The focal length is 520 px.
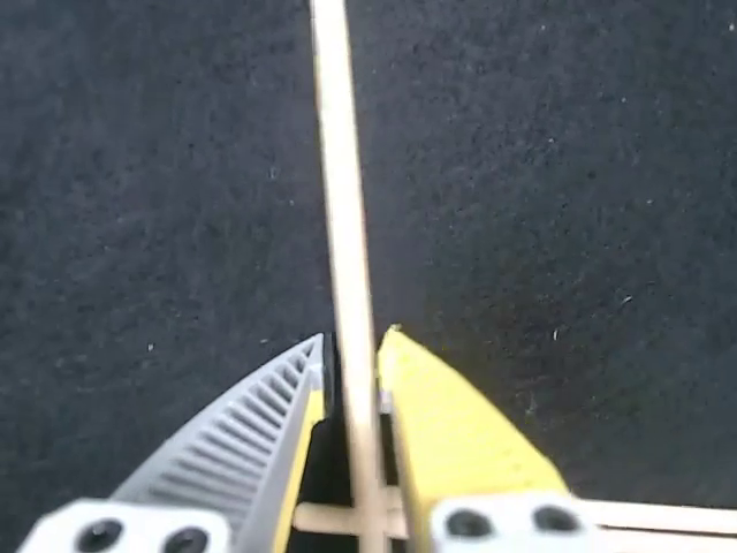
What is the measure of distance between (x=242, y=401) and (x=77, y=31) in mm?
92

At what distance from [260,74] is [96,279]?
6.5 cm

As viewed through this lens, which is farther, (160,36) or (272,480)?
(160,36)

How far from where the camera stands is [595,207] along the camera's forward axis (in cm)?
14.0

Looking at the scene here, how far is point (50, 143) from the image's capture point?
0.12 meters

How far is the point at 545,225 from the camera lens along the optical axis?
13.8cm

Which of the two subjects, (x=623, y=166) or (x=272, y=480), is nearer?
(x=272, y=480)

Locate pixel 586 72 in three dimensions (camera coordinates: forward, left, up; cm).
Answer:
(13.7, -6.0, 5.2)

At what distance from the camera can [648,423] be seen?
0.15 m

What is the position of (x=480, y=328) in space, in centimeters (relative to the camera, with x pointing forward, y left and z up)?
(13.9, -3.3, -1.6)

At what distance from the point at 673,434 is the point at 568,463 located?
32mm

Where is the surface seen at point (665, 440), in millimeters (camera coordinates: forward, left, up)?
(147, -87, -48)

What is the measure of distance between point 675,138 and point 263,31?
112mm

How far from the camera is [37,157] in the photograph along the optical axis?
12.3cm

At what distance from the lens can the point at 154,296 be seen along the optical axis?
132 millimetres

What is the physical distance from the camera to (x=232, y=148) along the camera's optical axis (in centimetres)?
13.0

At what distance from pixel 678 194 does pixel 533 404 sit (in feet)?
0.23

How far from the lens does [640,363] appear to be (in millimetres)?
144

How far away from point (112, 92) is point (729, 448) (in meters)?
0.19

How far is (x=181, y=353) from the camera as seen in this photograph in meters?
0.13
